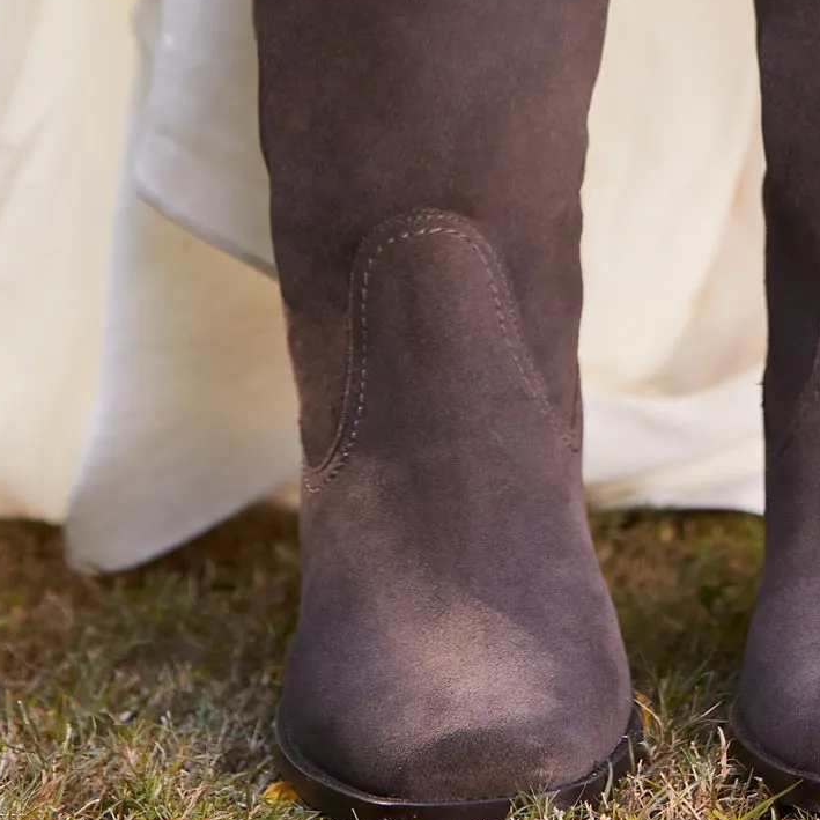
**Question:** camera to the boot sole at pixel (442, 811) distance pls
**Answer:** 107.0 cm

